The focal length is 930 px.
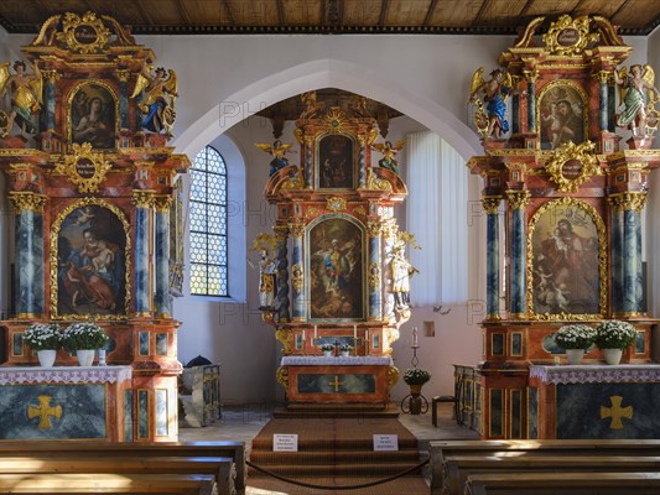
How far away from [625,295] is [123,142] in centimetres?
683

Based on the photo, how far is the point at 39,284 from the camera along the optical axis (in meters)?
12.2

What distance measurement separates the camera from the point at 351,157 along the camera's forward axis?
17.7m

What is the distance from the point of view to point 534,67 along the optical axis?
1235cm

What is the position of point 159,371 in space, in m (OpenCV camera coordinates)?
(-2.19, 1.60, 11.96)

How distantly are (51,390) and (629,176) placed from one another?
7.64 m

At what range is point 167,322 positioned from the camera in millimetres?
12158

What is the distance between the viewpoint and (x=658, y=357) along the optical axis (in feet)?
38.8

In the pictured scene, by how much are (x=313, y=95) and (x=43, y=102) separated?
6347 mm

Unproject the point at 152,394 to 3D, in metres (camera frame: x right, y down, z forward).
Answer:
(-2.28, 1.89, 11.99)

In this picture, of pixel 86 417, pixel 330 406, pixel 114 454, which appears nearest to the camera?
pixel 114 454

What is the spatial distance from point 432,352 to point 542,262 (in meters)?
7.47

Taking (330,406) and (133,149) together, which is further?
(330,406)

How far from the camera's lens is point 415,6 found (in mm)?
12121

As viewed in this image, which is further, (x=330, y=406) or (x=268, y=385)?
(x=268, y=385)

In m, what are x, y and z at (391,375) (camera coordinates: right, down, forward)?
(1.13, 2.33, 16.91)

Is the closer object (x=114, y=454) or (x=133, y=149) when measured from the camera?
(x=114, y=454)

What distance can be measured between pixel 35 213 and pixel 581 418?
732 cm

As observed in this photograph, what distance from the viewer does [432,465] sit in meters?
7.71

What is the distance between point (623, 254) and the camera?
39.5 ft

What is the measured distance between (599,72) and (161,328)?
6689 mm

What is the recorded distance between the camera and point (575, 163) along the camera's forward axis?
1221 cm

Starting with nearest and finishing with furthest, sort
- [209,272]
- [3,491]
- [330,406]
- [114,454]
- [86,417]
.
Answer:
[3,491] < [114,454] < [86,417] < [330,406] < [209,272]
